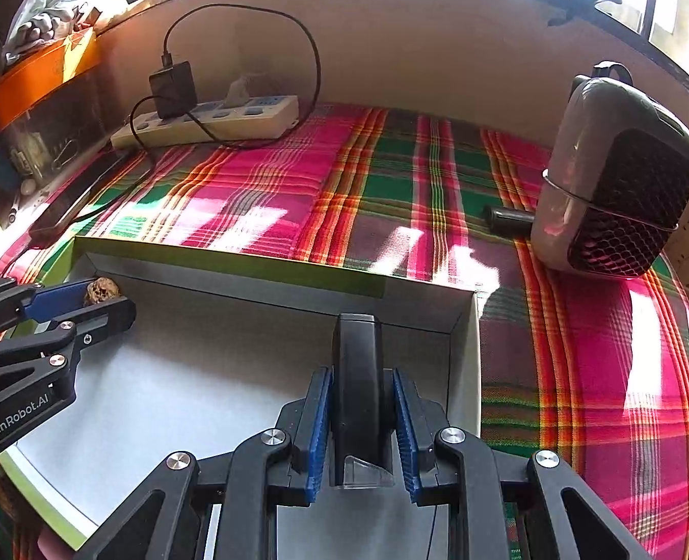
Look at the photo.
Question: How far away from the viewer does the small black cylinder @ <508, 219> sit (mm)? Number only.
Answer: 200

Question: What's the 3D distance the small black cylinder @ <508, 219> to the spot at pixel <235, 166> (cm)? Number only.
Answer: 22.6

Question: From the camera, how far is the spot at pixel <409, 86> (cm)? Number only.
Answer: 32.6

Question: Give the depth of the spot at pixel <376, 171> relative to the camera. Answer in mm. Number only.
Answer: 247

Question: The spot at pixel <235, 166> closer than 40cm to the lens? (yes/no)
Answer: Yes.

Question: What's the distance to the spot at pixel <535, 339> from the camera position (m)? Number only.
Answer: 0.146

